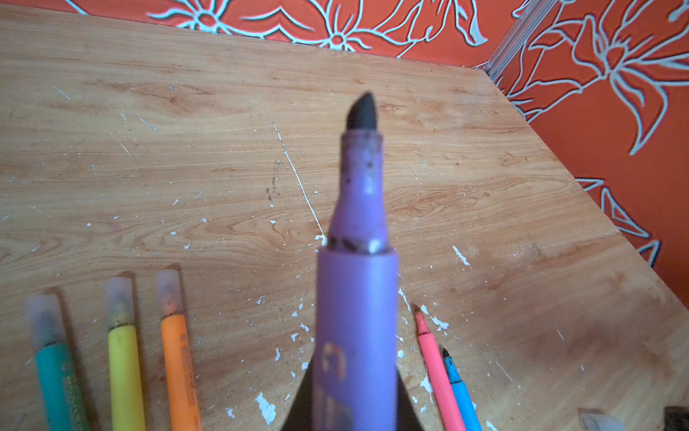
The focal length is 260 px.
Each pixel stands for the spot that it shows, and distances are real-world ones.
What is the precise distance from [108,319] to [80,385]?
3.8cm

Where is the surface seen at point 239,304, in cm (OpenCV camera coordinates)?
(-9.1, 7.1, 22.5)

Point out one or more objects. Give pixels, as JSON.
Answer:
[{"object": "purple pen", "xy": [356, 302]}]

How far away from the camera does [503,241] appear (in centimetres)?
35.9

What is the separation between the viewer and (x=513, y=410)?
25.0 cm

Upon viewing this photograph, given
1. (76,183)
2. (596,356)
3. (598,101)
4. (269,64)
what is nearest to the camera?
(76,183)

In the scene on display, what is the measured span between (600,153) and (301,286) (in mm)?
670

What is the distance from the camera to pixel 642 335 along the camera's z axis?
0.347m

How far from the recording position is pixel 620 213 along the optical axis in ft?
1.707

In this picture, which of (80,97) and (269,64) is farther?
(269,64)

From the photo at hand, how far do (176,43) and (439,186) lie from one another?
428 millimetres

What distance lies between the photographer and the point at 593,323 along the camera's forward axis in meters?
0.332

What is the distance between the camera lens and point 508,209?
1.307 feet

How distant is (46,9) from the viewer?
324 mm

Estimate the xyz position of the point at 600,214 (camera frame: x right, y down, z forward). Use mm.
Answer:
(468, -1, 469)

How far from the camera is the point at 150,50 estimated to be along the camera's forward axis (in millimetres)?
343

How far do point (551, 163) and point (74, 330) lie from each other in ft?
2.308
